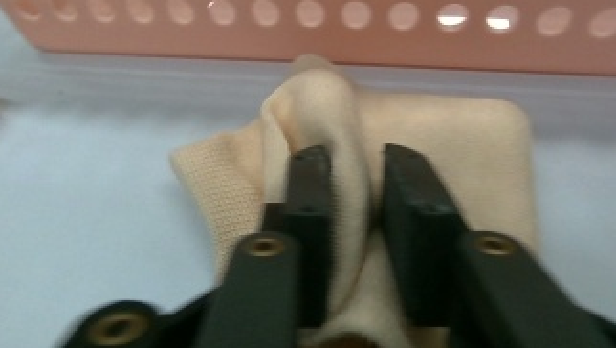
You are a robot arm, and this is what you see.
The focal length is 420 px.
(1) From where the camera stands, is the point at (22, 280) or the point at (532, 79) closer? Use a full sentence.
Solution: Weighing the point at (22, 280) against the point at (532, 79) for camera distance, the nearer is the point at (22, 280).
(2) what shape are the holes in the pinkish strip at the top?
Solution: they're round.
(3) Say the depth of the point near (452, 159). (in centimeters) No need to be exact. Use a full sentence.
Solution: From where the picture was taken, the point near (452, 159) is about 10 centimeters away.
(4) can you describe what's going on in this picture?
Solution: a black gripper is reaching down over a piece of cream or peach fabric, which is bunched up between its fingers. the fabric is on a pale bluish surface. along the top there's a pinkish-orange edge with a row of holes in it.
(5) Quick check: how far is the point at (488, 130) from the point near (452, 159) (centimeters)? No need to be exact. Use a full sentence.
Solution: The estimated distance from the point near (452, 159) to the point at (488, 130) is 1 centimeter.
